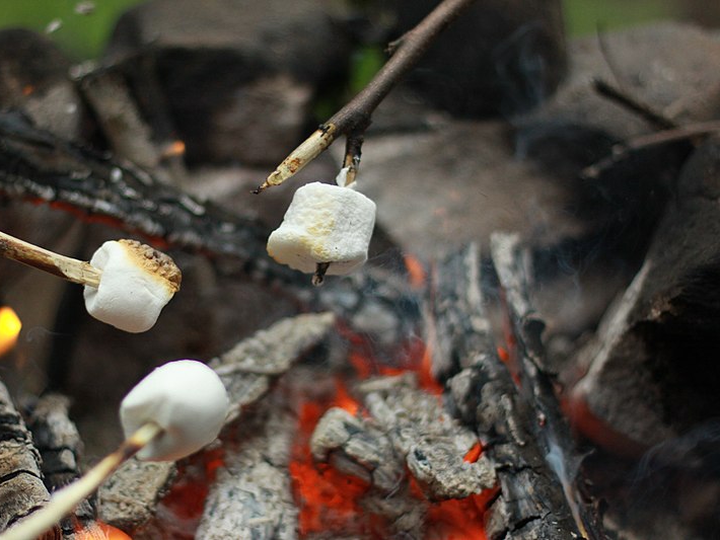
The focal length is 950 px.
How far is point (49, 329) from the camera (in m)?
0.40
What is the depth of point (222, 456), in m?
0.34
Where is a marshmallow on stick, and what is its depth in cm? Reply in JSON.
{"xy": [325, 230], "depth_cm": 27.5}
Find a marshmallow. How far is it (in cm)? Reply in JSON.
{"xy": [176, 408], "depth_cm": 24.8}
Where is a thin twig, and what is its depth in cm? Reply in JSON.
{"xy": [633, 104], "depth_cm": 43.4}
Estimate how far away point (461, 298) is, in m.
0.38
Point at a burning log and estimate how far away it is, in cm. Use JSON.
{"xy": [241, 390], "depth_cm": 34.6}
